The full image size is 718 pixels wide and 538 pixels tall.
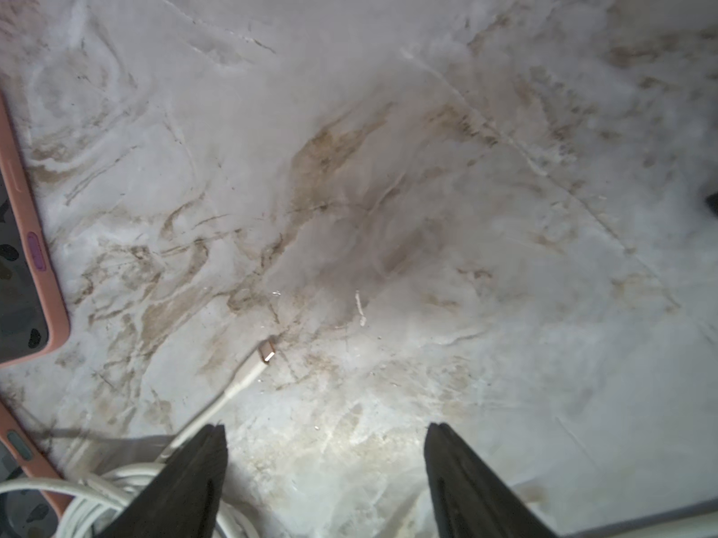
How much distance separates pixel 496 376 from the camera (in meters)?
0.156

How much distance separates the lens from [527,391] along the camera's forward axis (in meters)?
0.156

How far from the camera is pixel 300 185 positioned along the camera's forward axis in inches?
5.95

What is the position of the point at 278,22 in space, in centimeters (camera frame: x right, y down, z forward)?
(-4.1, -11.5, 14.6)

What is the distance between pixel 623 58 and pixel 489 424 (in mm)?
167

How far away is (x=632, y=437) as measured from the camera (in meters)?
0.156

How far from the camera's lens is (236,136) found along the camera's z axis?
0.493 feet

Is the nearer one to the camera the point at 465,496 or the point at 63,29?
the point at 465,496

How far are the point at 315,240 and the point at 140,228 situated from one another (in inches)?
3.89

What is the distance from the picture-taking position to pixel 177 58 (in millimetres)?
148

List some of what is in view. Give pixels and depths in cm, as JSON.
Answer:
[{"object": "grey-veined marble tabletop", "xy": [440, 209], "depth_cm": 15.1}]

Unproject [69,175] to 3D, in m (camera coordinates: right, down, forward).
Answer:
(-0.165, -0.050, 0.154)

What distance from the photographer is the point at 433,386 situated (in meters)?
0.156

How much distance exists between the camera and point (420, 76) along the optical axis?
146 millimetres

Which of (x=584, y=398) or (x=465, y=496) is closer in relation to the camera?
(x=465, y=496)

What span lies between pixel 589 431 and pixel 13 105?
1.137 ft

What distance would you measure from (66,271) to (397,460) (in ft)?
0.689
